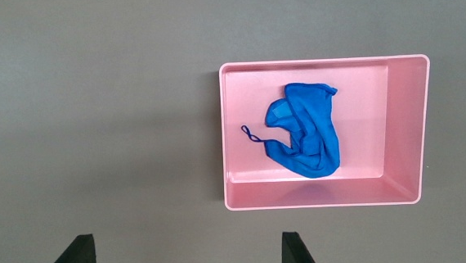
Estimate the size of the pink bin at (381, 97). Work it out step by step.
True size ≈ 33.4 cm
Edges: (223, 137), (423, 128)
Size in the image = sqrt((423 - 223)^2 + (137 - 128)^2) = 200 px
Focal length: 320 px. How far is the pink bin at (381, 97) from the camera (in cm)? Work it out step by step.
Distance = focal length * true size / size in the image = 320 * 33.4 / 200 = 53.4 cm
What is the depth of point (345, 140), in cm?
59.9
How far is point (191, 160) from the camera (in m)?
0.62
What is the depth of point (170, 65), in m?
0.59
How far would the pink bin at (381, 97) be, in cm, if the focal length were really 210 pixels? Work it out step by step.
Distance = focal length * true size / size in the image = 210 * 33.4 / 200 = 35.1 cm
